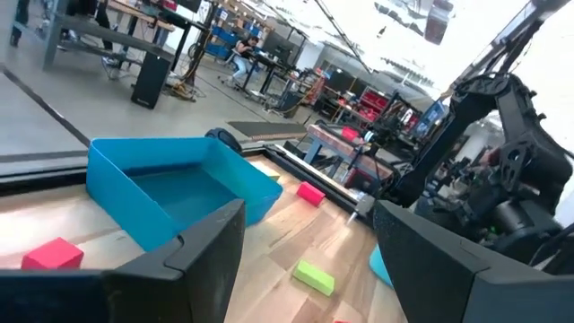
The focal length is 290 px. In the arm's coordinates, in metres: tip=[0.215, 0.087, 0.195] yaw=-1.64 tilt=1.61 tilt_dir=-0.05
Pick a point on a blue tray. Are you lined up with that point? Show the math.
Blue tray: pixel (170, 194)
Spot straight below the gripper: below the picture
Offset right in the picture ≈ -0.121 m
Offset up in the picture ≈ 0.322 m
Picture right, in the arm's axes = (cos(yaw), sin(yaw)) = (cos(-1.64), sin(-1.64)) = (-0.069, -0.998)
Picture up, in the arm's axes = (-sin(yaw), cos(yaw)) = (0.998, -0.069)
Move = offset right * picture right + offset up * picture up = -0.121 * (-0.069, -0.998) + 0.322 * (0.998, -0.069) = (0.330, 0.099) m
New position = tip + move = (0.215, 0.087) + (0.330, 0.099) = (0.545, 0.186) m
Length of the move = sqrt(0.330^2 + 0.099^2) = 0.345 m
Lined up (within 0.02 m)? 0.345 >= 0.02, so no
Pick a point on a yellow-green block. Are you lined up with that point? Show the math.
Yellow-green block: pixel (313, 275)
Spot straight below the gripper: below the picture
Offset right in the picture ≈ 0.124 m
Offset up in the picture ≈ 0.259 m
Picture right, in the arm's axes = (cos(yaw), sin(yaw)) = (cos(-1.64), sin(-1.64)) = (-0.069, -0.998)
Picture up, in the arm's axes = (-sin(yaw), cos(yaw)) = (0.998, -0.069)
Move = offset right * picture right + offset up * picture up = 0.124 * (-0.069, -0.998) + 0.259 * (0.998, -0.069) = (0.250, -0.142) m
New position = tip + move = (0.215, 0.087) + (0.250, -0.142) = (0.465, -0.055) m
Length of the move = sqrt(0.250^2 + (-0.142)^2) = 0.288 m
Lined up (within 0.02 m)? 0.288 >= 0.02, so no
